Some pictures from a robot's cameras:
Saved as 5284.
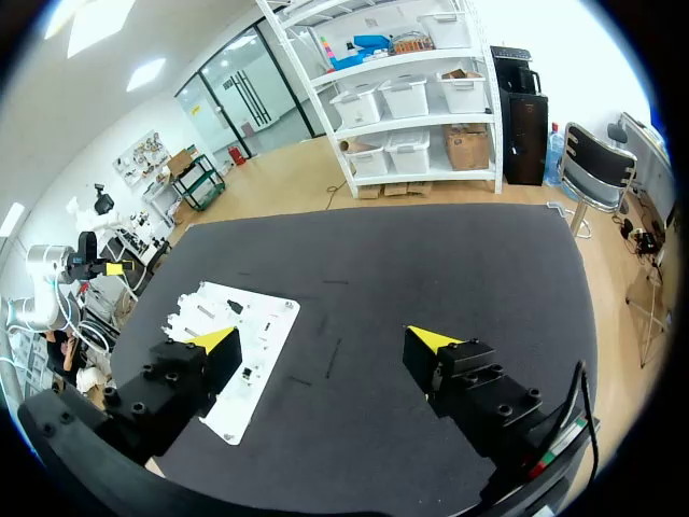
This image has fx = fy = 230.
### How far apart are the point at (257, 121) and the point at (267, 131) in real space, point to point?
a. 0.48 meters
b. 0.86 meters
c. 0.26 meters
c

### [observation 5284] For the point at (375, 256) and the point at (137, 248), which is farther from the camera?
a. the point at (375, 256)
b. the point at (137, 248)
b

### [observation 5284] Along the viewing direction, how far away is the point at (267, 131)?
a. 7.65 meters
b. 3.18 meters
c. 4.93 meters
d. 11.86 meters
b

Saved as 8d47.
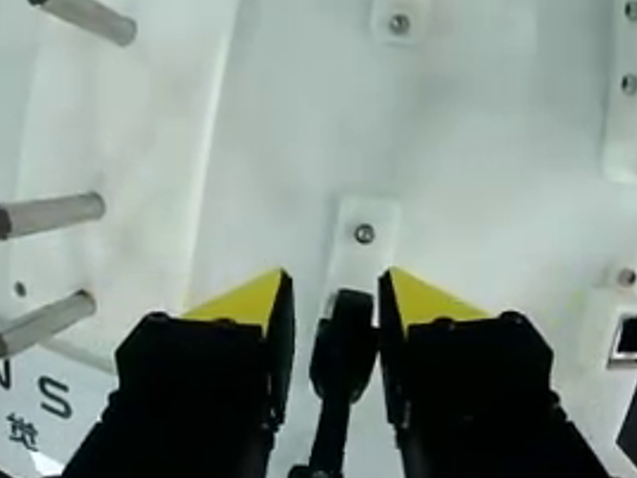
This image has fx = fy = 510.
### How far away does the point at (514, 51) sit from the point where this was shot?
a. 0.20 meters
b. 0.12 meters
b

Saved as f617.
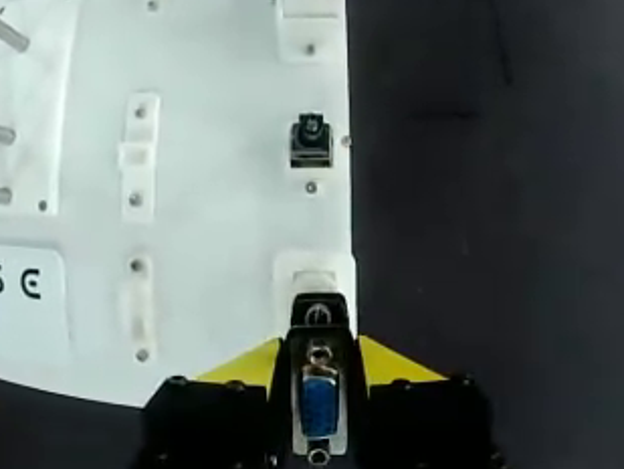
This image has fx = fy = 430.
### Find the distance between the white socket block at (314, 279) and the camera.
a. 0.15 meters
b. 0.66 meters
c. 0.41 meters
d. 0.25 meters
a

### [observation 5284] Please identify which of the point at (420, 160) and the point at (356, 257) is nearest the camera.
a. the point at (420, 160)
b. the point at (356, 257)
b

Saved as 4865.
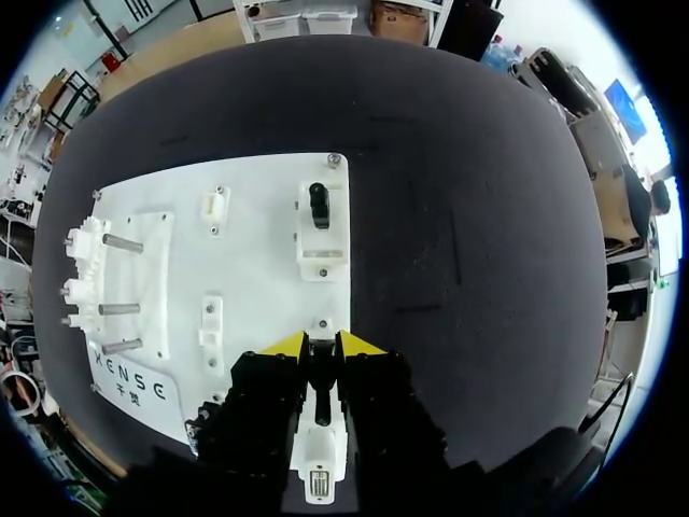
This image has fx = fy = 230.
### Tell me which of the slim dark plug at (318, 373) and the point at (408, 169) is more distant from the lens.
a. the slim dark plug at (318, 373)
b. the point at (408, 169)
b

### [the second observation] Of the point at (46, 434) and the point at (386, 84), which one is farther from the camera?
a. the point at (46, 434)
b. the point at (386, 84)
a

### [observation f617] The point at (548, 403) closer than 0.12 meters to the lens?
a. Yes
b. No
b

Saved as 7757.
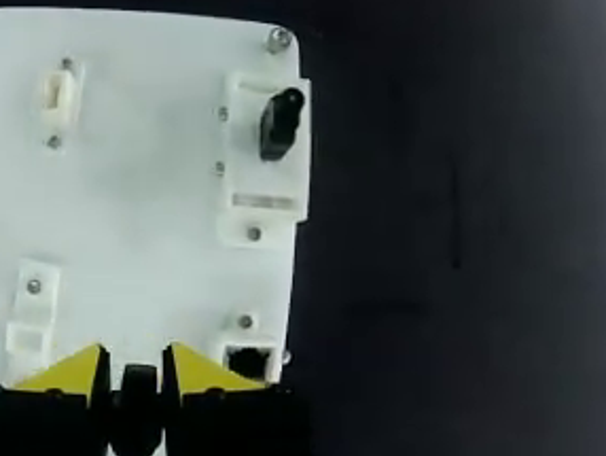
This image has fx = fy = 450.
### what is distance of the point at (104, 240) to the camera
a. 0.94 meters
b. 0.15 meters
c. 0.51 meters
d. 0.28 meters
b

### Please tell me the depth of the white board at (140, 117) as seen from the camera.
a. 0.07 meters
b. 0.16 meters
b

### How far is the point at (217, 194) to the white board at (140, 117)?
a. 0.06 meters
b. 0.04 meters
b

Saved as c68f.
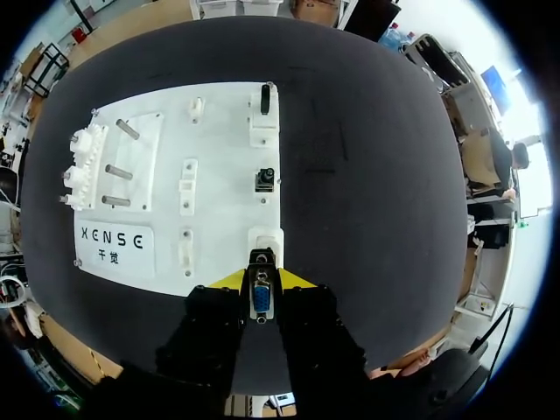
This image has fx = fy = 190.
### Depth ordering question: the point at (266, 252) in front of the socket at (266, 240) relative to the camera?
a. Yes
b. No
a

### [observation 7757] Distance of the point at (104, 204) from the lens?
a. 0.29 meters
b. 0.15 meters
b

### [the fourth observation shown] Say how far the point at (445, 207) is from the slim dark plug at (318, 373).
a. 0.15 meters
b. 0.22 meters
a

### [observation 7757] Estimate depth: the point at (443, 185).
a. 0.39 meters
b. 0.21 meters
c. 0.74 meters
b

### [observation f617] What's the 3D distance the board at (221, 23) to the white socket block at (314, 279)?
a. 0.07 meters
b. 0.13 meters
b

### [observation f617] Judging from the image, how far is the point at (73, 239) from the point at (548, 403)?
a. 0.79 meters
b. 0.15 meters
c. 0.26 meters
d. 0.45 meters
c

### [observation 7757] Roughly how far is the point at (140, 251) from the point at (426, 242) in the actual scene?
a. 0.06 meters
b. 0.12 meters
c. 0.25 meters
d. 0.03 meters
b

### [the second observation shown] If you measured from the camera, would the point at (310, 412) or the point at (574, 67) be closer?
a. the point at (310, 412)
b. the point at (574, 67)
b

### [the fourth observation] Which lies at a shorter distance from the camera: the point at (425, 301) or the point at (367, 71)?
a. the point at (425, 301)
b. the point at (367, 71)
a

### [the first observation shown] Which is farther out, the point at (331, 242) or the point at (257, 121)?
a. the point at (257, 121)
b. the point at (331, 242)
a

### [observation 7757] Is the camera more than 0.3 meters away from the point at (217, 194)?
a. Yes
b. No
b

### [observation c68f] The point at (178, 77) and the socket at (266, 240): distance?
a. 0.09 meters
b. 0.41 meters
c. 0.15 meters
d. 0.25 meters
d

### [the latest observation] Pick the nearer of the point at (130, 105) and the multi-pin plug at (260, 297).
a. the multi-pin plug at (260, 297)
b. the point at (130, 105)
a

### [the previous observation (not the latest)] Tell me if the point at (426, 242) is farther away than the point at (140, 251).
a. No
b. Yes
b

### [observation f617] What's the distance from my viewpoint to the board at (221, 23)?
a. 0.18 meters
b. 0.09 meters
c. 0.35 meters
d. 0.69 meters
a

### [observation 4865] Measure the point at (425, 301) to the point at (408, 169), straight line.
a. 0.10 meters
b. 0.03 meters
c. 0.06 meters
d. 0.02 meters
a

